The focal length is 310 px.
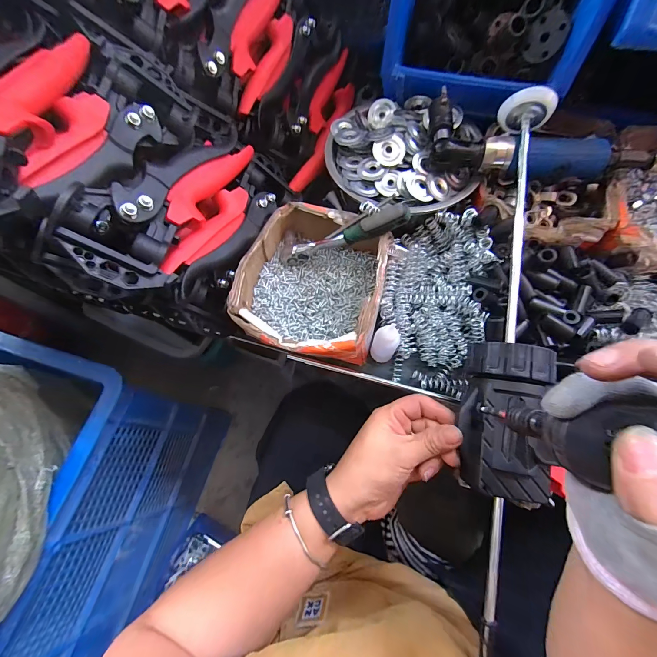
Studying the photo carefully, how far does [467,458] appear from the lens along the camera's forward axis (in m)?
0.26

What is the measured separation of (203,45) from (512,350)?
0.41 meters

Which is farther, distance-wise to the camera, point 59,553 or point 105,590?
point 105,590

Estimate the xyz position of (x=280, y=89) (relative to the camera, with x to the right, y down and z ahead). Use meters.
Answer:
(-0.058, -0.290, 0.378)

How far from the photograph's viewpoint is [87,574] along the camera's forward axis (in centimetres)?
46.4

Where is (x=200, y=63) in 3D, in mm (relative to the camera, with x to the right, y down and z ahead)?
(-132, -274, 322)

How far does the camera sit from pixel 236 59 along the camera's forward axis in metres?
0.34

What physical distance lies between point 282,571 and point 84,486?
1.084 feet

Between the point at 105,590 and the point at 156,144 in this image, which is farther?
the point at 105,590

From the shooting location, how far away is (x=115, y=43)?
0.27m

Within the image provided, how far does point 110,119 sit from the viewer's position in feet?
0.83

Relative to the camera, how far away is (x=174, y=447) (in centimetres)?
62.9

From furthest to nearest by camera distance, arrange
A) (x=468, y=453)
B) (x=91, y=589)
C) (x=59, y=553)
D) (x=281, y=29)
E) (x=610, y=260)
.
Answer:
(x=91, y=589)
(x=59, y=553)
(x=281, y=29)
(x=610, y=260)
(x=468, y=453)

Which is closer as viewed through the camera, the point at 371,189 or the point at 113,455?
the point at 371,189

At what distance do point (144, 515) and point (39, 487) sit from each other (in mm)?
278

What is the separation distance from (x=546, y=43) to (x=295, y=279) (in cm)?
34.9

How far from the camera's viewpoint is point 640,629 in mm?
157

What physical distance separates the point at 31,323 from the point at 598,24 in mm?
1122

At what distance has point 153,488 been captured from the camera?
582 mm

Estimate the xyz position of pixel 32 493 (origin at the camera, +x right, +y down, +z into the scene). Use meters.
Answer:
(-0.319, 0.178, 0.335)

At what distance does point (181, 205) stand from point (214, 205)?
0.06 meters

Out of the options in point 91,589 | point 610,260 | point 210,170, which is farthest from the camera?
point 91,589

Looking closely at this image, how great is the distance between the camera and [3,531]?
0.30 m
